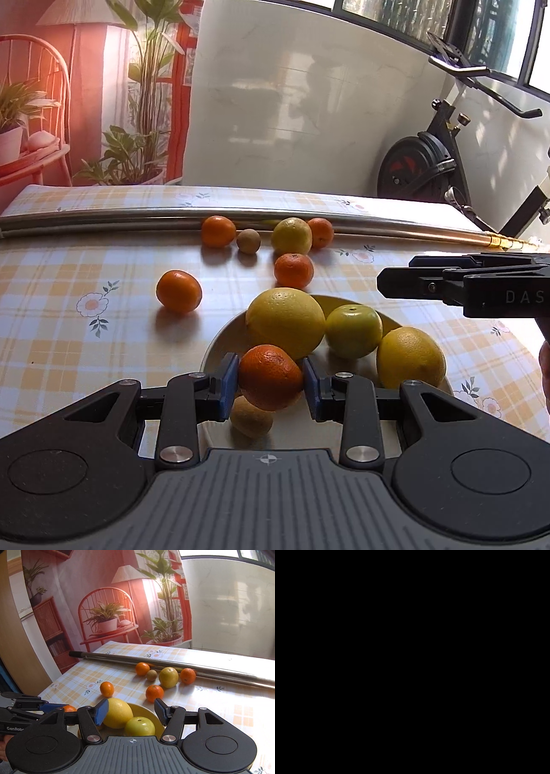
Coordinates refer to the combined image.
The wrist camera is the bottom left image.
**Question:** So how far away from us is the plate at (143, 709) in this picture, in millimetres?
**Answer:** Approx. 225mm.

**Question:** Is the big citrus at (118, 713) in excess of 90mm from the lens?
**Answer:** Yes.

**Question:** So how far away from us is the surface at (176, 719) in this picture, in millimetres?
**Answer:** Approx. 76mm.

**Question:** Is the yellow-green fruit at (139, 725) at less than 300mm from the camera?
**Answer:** Yes.

